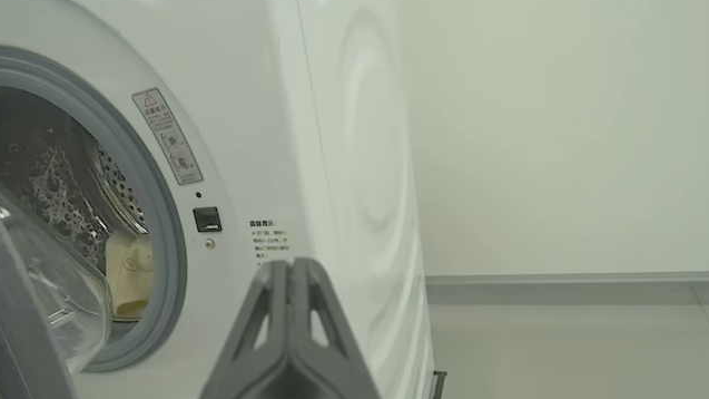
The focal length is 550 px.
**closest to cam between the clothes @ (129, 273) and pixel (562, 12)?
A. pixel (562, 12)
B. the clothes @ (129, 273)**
B.

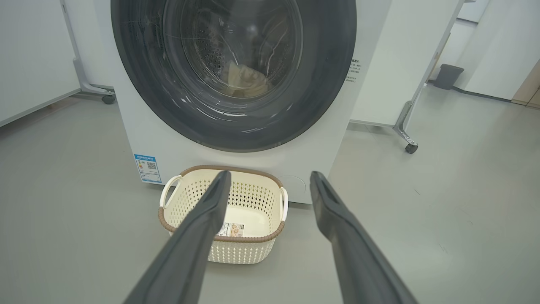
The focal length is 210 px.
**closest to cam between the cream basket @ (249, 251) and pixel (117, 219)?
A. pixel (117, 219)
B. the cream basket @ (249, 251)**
B.

